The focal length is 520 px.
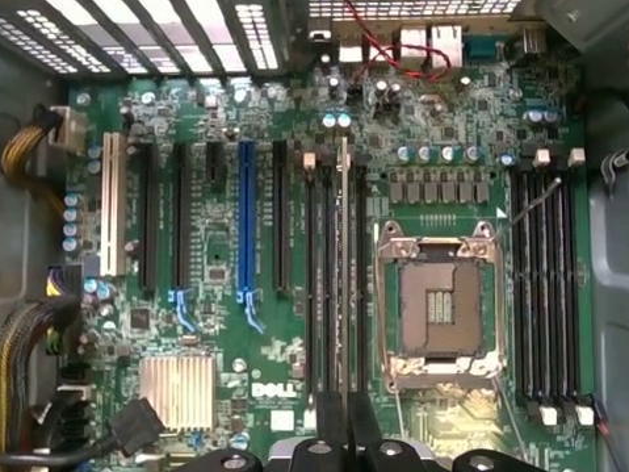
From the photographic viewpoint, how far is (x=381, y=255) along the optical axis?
31.6 cm

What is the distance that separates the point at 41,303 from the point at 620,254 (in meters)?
0.31

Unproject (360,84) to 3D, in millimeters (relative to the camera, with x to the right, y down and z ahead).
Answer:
(27, -89, 301)

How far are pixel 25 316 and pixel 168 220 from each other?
103mm

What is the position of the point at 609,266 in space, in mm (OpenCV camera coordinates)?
(172, 17, 303)

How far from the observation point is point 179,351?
31.8 cm

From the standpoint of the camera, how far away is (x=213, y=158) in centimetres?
31.3

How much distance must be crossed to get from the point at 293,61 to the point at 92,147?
13.5 centimetres

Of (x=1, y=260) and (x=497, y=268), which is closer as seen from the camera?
(x=1, y=260)

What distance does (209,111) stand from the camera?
322mm

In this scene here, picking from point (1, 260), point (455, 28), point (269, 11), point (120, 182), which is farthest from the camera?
point (120, 182)

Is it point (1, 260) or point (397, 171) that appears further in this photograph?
point (397, 171)

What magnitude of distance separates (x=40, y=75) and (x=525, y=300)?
32.3cm

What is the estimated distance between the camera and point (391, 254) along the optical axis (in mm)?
313

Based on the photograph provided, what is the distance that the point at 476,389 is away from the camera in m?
0.31

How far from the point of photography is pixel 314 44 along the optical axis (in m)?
0.31

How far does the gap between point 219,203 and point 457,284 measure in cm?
15.3

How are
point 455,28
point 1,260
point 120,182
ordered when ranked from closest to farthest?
point 1,260, point 455,28, point 120,182

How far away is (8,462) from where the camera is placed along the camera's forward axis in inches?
9.21

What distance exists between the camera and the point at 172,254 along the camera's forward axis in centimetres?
31.4

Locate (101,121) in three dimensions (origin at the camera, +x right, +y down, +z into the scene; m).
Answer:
(-0.135, -0.073, 0.322)

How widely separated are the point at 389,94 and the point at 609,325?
18.6cm

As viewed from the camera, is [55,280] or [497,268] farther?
[497,268]
